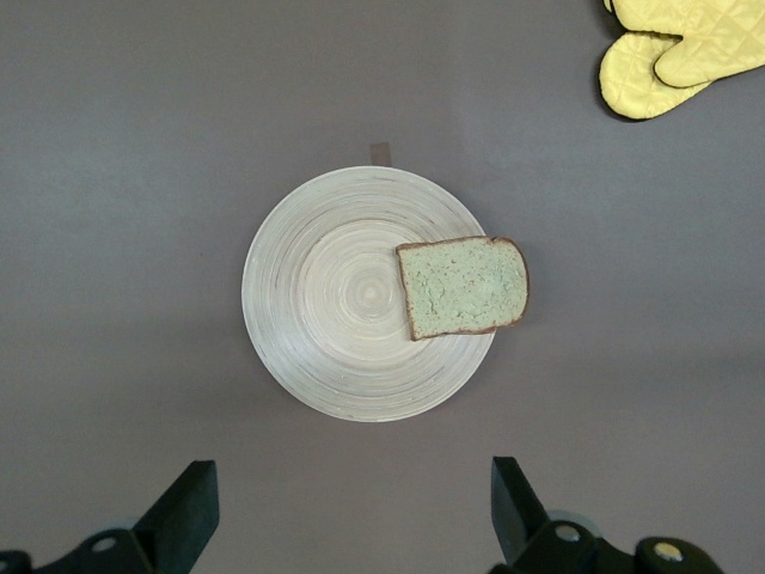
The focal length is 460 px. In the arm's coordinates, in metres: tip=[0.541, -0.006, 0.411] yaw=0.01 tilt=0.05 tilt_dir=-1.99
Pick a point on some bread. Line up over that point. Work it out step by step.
Bread: pixel (466, 284)
Going straight down, the gripper lands at: (385, 298)
Error right in the picture ≈ 0.094 m
Error up in the picture ≈ 0.020 m
Picture right, in the arm's axes = (cos(yaw), sin(yaw)) = (cos(0.01), sin(0.01)) = (1.000, 0.010)
Picture up, in the arm's axes = (-sin(yaw), cos(yaw)) = (-0.010, 1.000)
Move = error right · picture right + error up · picture up = 0.094 · (1.000, 0.010) + 0.020 · (-0.010, 1.000) = (0.094, 0.021) m
Target = tip + move = (0.541, -0.006) + (0.094, 0.021) = (0.635, 0.015) m
Distance to move = √(0.094² + 0.021²) = 0.096 m
Lined up before moving (within 0.02 m)? 0.096 ≥ 0.02, so no
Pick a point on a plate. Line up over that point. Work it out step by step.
Plate: pixel (323, 289)
Going straight down, the gripper lands at: (385, 298)
Error right in the picture ≈ -0.075 m
Error up in the picture ≈ 0.012 m
Picture right, in the arm's axes = (cos(yaw), sin(yaw)) = (cos(0.01), sin(0.01)) = (1.000, 0.010)
Picture up, in the arm's axes = (-sin(yaw), cos(yaw)) = (-0.010, 1.000)
Move = error right · picture right + error up · picture up = -0.075 · (1.000, 0.010) + 0.012 · (-0.010, 1.000) = (-0.075, 0.011) m
Target = tip + move = (0.541, -0.006) + (-0.075, 0.011) = (0.466, 0.005) m
Distance to move = √((-0.075)² + 0.011²) = 0.076 m
Lined up before moving (within 0.02 m)? 0.076 ≥ 0.02, so no
